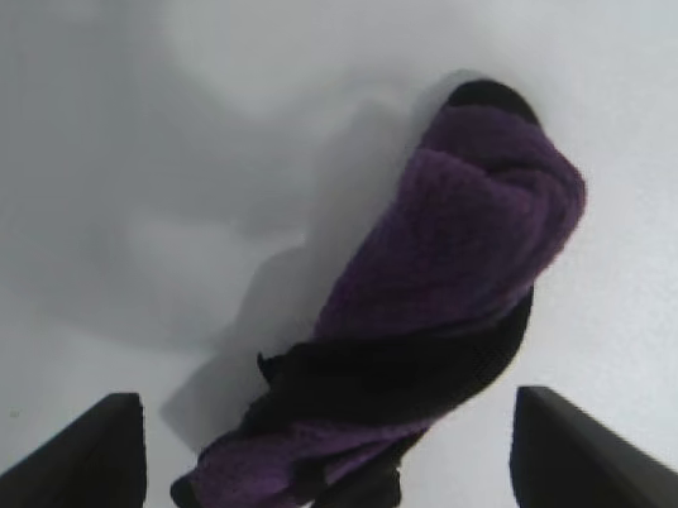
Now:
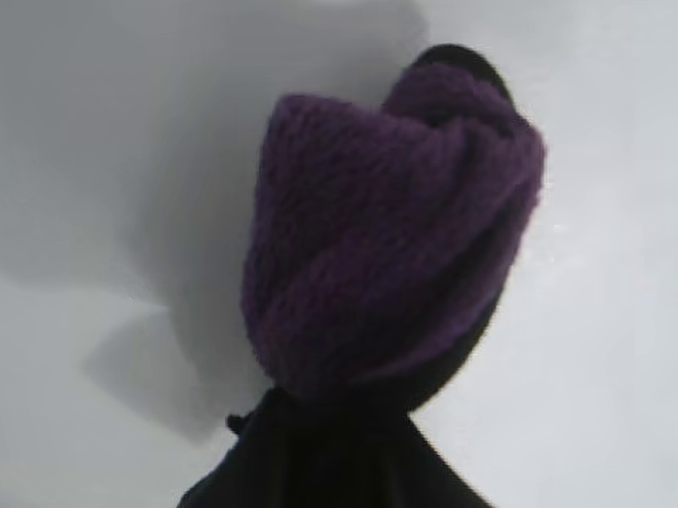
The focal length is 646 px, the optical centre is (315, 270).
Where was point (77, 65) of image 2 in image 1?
out of view
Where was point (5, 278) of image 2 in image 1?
out of view
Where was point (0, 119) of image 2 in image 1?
out of view
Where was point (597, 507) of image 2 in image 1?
out of view
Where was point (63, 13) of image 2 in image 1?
out of view
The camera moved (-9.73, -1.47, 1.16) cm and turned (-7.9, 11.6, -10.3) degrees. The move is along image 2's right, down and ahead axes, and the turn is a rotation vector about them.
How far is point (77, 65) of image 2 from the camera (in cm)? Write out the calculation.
Same point in image 1: out of view, so can't triangulate
Estimated depth: about 14.3 cm
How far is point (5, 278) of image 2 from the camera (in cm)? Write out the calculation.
Same point in image 1: out of view, so can't triangulate
Estimated depth: about 16.2 cm
